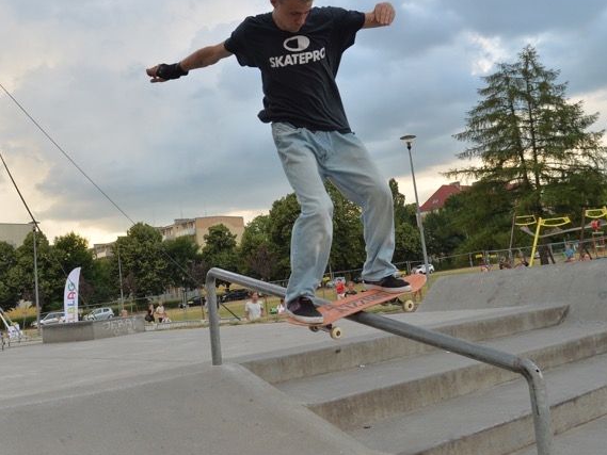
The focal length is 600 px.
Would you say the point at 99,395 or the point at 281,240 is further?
the point at 281,240

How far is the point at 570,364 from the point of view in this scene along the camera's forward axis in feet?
16.5

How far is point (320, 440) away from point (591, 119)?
1526 inches

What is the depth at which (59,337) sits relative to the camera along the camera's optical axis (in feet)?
48.7

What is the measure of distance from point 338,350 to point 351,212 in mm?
54021

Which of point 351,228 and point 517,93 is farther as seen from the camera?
point 351,228

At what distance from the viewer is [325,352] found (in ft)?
14.4

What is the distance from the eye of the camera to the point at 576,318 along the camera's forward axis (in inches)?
246

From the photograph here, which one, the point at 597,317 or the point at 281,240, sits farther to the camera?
the point at 281,240

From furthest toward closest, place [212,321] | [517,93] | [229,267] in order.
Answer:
1. [229,267]
2. [517,93]
3. [212,321]

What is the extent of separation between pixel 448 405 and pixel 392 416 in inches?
17.6

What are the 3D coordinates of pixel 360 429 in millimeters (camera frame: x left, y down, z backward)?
(-338, 1195, -3597)

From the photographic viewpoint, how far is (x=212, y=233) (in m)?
70.0

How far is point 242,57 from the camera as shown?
342cm

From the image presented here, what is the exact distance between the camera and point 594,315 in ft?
20.1

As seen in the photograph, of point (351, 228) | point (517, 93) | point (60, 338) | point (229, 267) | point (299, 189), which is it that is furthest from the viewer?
point (229, 267)

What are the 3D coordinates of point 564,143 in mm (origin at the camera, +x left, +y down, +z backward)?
(-16027, -5157, -35619)

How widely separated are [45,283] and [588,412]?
220ft

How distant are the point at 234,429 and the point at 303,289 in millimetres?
770

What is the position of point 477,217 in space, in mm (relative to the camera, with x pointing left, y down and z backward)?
(-10850, -600, -36793)

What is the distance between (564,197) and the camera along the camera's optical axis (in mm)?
33817

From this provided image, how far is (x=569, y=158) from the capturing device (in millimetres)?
35680

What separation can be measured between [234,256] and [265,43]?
217 ft
